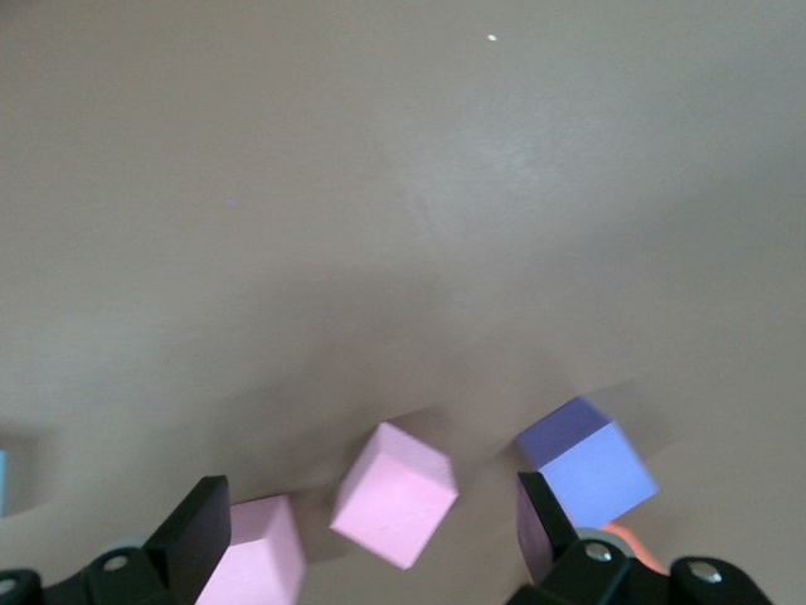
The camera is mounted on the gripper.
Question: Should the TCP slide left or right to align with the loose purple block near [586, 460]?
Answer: right

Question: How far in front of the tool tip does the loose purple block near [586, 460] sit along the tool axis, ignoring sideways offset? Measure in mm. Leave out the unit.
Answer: 150

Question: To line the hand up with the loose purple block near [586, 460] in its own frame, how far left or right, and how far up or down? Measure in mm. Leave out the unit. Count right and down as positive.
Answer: [132, 62]

